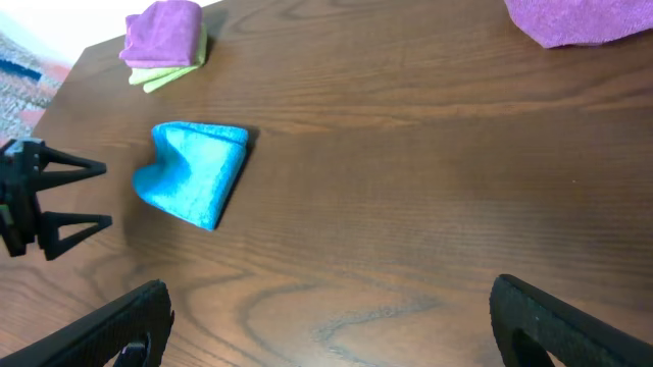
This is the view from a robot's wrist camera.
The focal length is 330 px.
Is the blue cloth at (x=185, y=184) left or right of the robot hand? left
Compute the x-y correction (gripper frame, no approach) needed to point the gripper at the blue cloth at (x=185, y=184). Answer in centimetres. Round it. 18 left and 11 down
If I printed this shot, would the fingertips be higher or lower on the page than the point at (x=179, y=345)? higher
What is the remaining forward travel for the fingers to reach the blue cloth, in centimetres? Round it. 32
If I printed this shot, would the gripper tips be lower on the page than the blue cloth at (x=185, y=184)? yes
